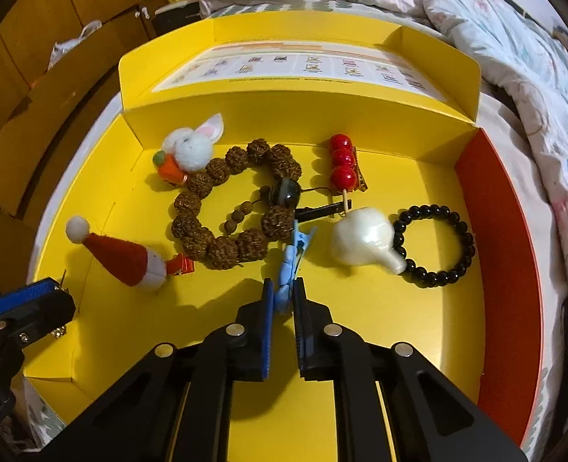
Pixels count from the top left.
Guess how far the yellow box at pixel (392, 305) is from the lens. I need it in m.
About 0.123 meters.

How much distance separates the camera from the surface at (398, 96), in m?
About 0.141 meters.

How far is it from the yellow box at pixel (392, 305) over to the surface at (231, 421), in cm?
About 11.9 centimeters.

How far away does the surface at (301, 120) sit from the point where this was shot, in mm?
About 167 millimeters.

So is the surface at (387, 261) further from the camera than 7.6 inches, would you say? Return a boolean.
False

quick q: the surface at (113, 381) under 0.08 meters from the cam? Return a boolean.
False

